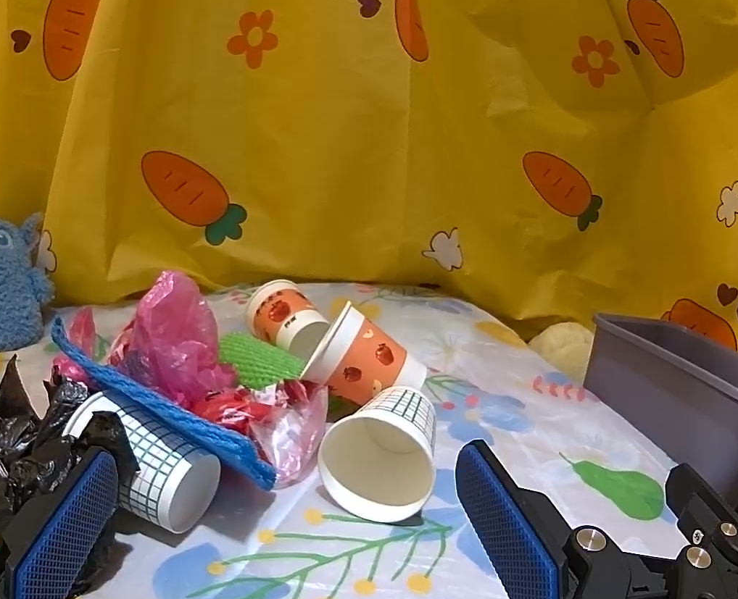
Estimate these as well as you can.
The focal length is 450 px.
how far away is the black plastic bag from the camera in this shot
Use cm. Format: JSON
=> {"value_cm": 18.5}
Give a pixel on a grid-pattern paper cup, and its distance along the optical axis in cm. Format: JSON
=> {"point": [383, 460], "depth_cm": 24.0}
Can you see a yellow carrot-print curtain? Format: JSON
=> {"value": true}
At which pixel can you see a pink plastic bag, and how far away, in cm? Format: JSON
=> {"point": [175, 332], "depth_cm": 27.6}
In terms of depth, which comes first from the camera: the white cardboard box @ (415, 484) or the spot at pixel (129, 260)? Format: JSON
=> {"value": null}
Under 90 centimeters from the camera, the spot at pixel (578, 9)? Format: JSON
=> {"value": true}
